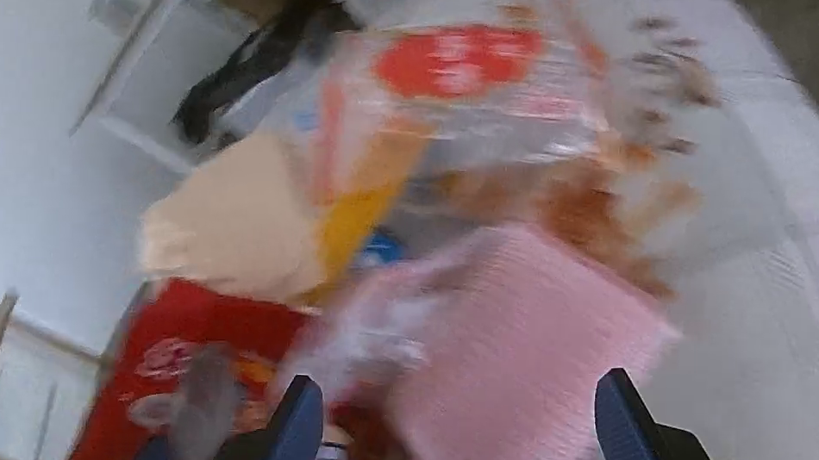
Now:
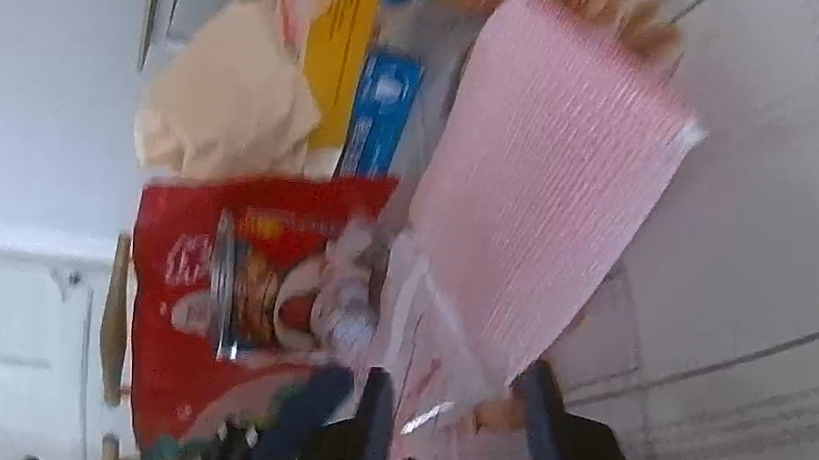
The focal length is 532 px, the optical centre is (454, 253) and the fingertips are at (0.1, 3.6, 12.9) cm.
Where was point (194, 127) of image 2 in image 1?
[218, 258]
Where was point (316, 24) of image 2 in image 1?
[349, 196]
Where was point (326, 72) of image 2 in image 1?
[337, 242]
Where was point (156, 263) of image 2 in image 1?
[137, 353]
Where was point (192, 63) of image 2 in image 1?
[217, 185]
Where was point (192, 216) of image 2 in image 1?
[182, 321]
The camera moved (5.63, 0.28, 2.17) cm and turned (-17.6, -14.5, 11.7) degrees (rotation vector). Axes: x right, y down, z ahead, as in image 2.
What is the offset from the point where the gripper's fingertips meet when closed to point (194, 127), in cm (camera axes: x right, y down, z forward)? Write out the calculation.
Same point in image 1: (218, 258)
Lens distortion: too large to triangulate
Depth ~ 19.2 cm
Right of the camera ~ -10.5 cm
Down from the camera ~ -5.1 cm
From the fingertips = (right, down, depth) - fingertips = (-10.5, -5.1, 19.2) - (0.1, 3.6, 12.9) = (-10.6, -8.7, 6.3) cm
Is that point where the fingertips would close? no
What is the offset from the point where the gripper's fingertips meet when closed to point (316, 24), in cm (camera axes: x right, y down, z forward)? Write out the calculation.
Same point in image 1: (349, 196)
Lens distortion: noticeable, but triangulation still works here
With the camera's turn undone = (349, 196) rotated by (17.6, 14.5, -11.7) degrees = (455, 33)
Shift in x = 455 - 316 = 139 px
Pixels from centre = 455 - 454 = 1 px
Depth = (focal length * move right - pixels from centre * move ahead) / shift = (532 * 5.63 - 1 * 2.17) / 139 = (2995.16 - 2.17) / 139 = 2992.99 / 139 = 21.5 cm
Right of the camera ~ -6.1 cm
Down from the camera ~ -10.2 cm
From the fingertips = (right, down, depth) - fingertips = (-6.1, -10.2, 21.5) - (0.1, 3.6, 12.9) = (-6.2, -13.8, 8.6) cm
Is that point where the fingertips would close? no
